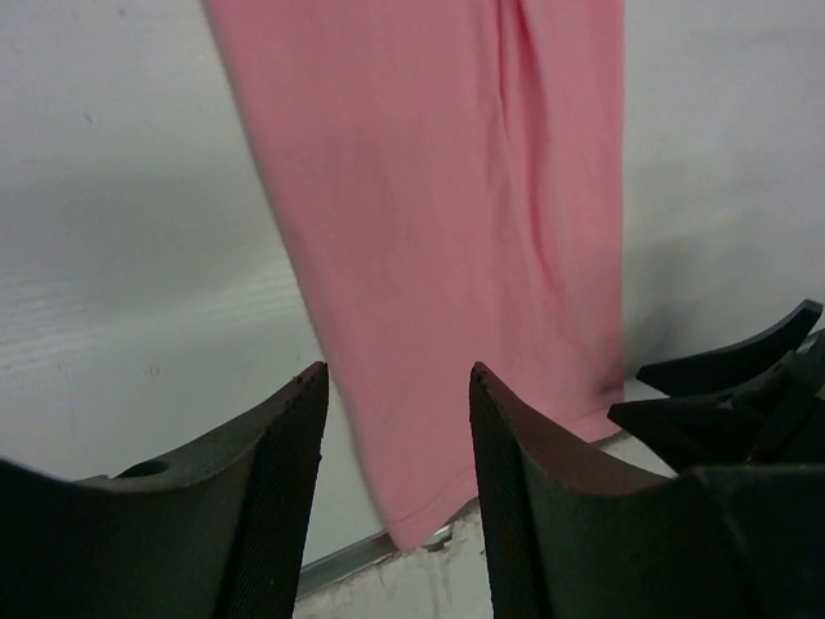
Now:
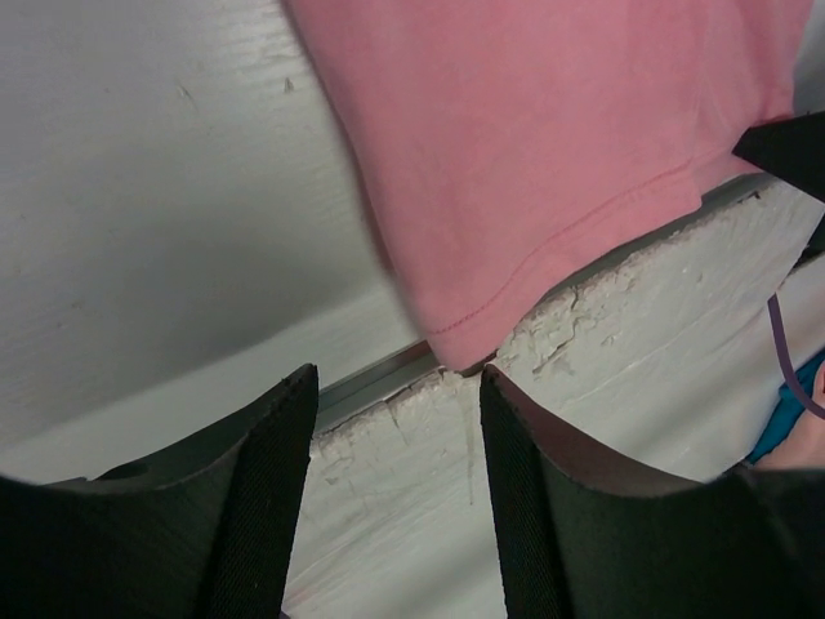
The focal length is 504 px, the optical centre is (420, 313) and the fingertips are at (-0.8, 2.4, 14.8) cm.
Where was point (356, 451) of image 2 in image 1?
[354, 599]
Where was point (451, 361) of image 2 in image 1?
[408, 546]
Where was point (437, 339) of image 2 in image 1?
[395, 529]
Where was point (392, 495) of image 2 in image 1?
out of view
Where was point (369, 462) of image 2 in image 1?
[361, 608]
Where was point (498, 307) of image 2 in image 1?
[431, 510]
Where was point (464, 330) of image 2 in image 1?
[409, 524]
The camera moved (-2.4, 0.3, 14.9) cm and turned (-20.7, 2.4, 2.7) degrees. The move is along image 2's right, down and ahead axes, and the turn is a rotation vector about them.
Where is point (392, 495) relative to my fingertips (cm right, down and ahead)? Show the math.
Same point in image 1: out of view, so can't triangulate
Estimated depth ≈ 24.6 cm
Right of the camera = (x - centre x) * depth / focal length = (392 - 420) * 24.6 / 504 = -1.4 cm
Down from the camera = (y - centre y) * depth / focal length = (495 - 313) * 24.6 / 504 = 8.9 cm
Offset = (right, down, depth) - fingertips = (-1.4, 8.9, 24.6) - (-0.8, 2.4, 14.8) = (-0.6, 6.5, 9.8) cm
Between the fingers? no
